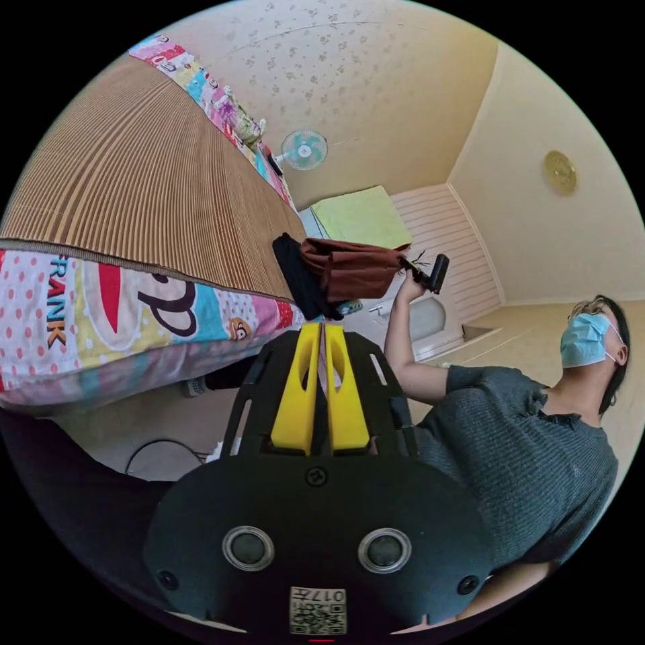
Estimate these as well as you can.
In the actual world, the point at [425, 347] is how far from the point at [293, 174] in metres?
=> About 2.40 meters.
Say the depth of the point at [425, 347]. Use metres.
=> About 2.15 meters.
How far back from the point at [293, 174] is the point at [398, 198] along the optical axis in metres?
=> About 0.63 meters.
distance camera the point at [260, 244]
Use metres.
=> About 0.52 meters.
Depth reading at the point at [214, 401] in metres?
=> About 0.79 meters.
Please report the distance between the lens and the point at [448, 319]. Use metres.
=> About 2.07 meters.
